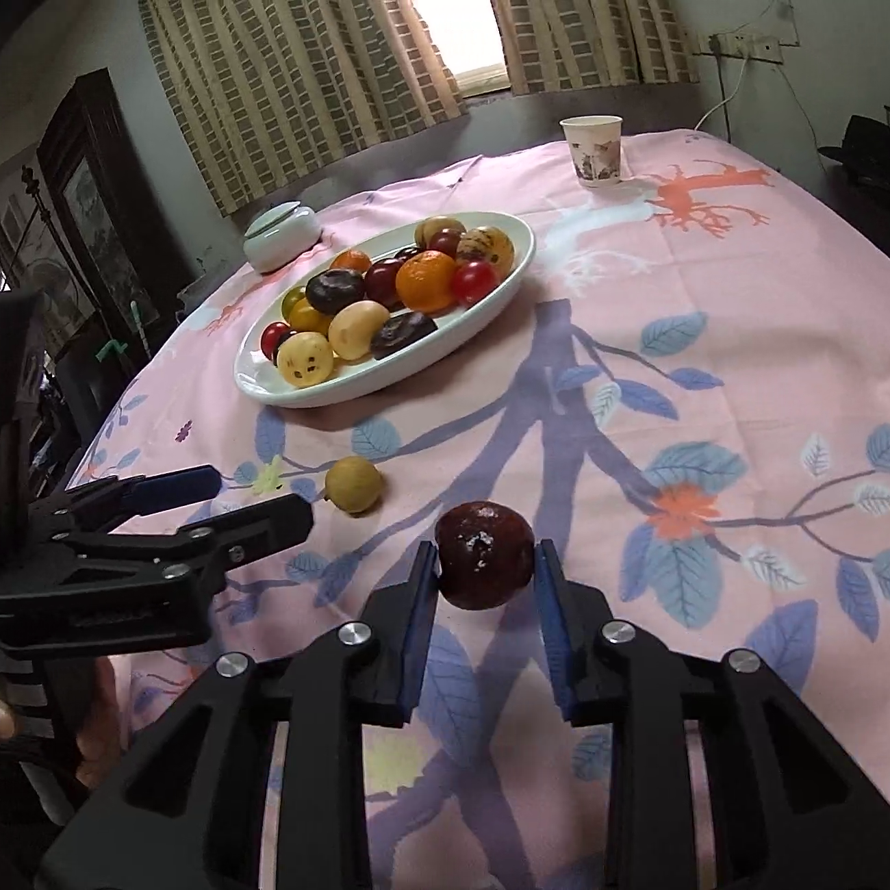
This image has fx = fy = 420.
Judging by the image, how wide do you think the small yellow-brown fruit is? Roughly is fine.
0.03 m
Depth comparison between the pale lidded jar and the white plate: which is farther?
the pale lidded jar
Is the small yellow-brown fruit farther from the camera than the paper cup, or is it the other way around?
the paper cup
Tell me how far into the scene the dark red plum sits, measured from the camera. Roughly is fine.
0.12 m
